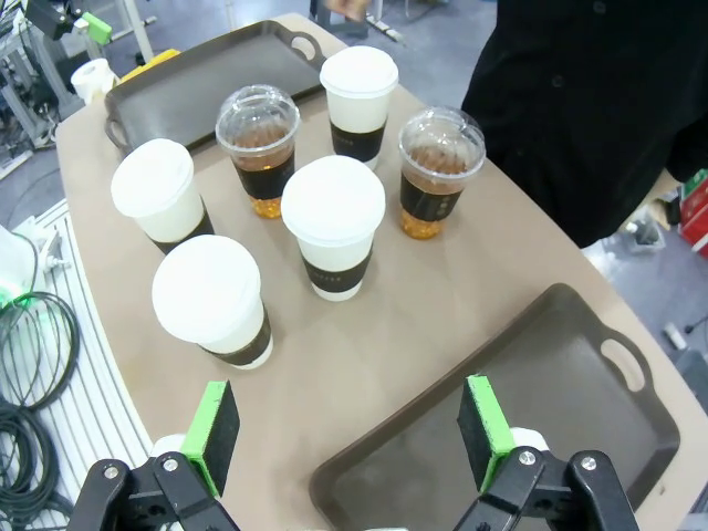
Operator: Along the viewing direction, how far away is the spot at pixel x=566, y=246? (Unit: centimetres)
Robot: 51.3
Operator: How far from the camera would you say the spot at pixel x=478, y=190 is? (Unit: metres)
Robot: 0.551
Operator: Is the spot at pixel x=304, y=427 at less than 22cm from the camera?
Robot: No
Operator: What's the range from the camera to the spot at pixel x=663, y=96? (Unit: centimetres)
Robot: 33.3
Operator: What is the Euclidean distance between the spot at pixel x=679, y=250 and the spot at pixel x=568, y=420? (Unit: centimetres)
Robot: 201.2
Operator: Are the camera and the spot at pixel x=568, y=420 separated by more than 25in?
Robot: No
